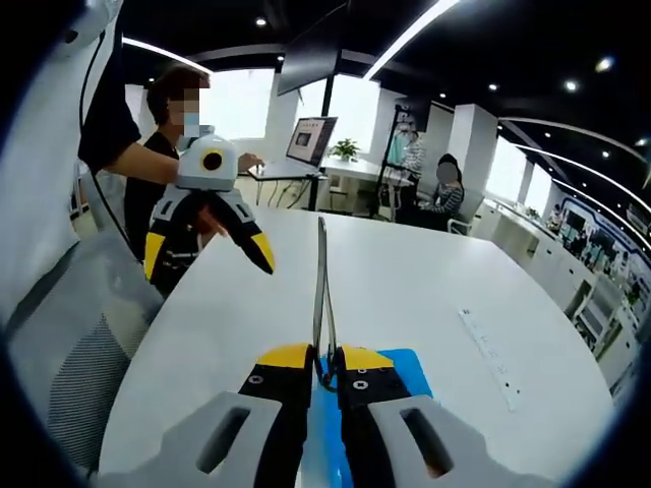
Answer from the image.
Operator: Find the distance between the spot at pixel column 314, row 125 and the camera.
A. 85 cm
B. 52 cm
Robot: A. 85 cm
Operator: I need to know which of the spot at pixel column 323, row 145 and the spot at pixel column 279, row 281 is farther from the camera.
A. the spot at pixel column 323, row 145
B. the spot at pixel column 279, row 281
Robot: A. the spot at pixel column 323, row 145
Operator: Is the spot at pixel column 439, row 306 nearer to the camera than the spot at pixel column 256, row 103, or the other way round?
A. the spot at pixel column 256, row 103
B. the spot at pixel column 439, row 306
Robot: B. the spot at pixel column 439, row 306
